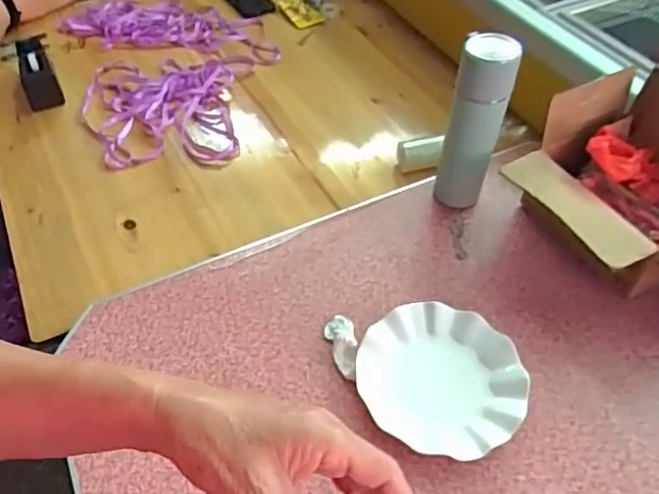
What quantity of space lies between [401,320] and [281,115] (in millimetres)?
517

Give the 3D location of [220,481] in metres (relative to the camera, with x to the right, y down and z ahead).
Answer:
(-0.054, 0.116, 0.287)

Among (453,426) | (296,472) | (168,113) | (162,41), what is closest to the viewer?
(296,472)

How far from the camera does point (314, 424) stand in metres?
0.30

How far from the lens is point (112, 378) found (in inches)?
12.35

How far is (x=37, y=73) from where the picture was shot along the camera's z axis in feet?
3.35

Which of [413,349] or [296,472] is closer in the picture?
[296,472]

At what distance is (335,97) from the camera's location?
1098 millimetres

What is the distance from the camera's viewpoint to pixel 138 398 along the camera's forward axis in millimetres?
305

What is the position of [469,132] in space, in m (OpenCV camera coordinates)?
(0.174, -0.144, 0.754)

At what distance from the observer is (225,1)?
1331 millimetres

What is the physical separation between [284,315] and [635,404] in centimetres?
41.0

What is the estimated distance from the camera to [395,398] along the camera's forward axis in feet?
2.17

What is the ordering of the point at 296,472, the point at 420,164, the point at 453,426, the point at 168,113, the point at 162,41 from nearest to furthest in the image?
the point at 296,472 → the point at 453,426 → the point at 420,164 → the point at 168,113 → the point at 162,41

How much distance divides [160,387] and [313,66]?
3.110 feet

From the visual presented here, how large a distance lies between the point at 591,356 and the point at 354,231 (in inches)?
13.15

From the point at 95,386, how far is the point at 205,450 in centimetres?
7.4

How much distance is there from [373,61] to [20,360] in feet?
3.12

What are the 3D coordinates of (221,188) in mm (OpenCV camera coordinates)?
(-178, -96, 951)

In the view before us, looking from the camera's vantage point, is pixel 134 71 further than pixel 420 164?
Yes

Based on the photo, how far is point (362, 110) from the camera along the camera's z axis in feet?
3.54

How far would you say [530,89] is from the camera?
95.8cm
